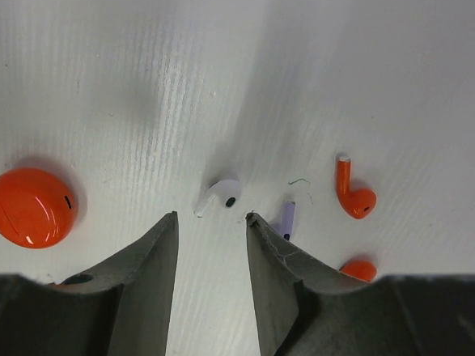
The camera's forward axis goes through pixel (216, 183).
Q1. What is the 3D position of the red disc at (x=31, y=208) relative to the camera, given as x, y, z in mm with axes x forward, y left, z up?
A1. (169, 99, -14)

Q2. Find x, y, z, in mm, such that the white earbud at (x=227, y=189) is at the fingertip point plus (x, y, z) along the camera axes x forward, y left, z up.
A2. (19, -8, 13)

